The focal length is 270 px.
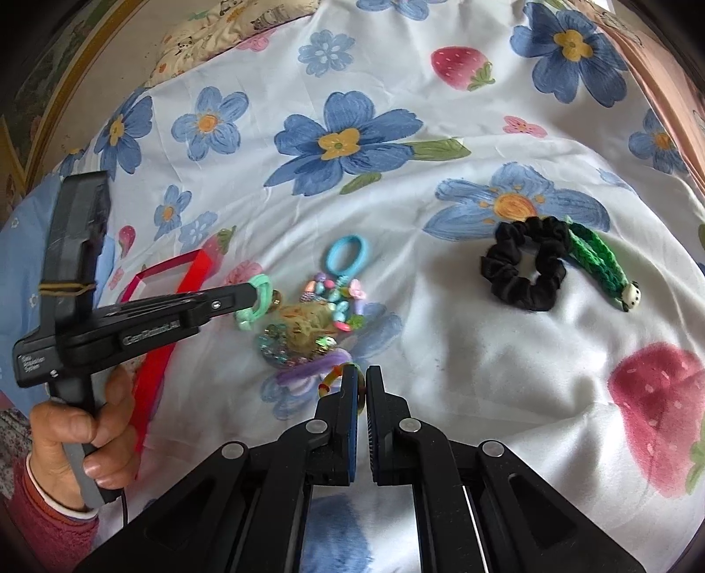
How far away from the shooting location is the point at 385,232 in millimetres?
233

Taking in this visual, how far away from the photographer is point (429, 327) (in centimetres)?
16.8

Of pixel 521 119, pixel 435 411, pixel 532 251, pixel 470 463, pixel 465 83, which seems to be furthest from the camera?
pixel 465 83

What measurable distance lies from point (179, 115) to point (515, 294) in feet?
2.15

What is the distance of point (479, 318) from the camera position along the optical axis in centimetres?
15.6

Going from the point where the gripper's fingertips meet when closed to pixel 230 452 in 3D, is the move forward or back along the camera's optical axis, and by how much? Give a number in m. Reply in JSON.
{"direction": "back", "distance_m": 0.067}

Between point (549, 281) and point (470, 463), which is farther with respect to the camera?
point (549, 281)

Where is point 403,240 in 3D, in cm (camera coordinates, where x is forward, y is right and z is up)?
(21.8, 3.8, 5.1)

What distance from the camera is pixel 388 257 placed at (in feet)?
0.71

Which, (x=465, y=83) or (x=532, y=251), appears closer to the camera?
(x=532, y=251)

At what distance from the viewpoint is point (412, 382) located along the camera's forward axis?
0.489 feet

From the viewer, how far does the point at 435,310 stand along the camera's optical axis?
0.17 m

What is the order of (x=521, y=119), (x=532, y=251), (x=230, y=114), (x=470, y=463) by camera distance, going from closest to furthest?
1. (x=470, y=463)
2. (x=532, y=251)
3. (x=521, y=119)
4. (x=230, y=114)

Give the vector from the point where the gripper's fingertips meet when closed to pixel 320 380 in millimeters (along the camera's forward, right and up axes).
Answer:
(45, -26, -16)

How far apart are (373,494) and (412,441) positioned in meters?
0.05

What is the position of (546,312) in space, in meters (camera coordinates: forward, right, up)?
(0.138, 0.116, -0.006)

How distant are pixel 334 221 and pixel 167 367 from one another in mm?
239

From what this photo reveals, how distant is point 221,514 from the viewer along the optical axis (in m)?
0.04

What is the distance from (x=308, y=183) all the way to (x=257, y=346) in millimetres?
271

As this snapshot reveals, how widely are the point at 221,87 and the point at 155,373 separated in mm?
529

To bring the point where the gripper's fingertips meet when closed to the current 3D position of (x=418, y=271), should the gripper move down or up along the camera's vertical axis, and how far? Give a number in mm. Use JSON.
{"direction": "up", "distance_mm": 59}

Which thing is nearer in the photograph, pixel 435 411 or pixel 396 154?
pixel 435 411

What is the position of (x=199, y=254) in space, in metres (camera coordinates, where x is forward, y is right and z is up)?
(0.293, -0.195, 0.058)

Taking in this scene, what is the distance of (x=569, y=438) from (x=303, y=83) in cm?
59.2

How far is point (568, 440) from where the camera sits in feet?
0.27

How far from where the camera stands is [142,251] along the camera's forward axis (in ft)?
1.70

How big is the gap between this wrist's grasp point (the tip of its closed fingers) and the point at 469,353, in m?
0.07
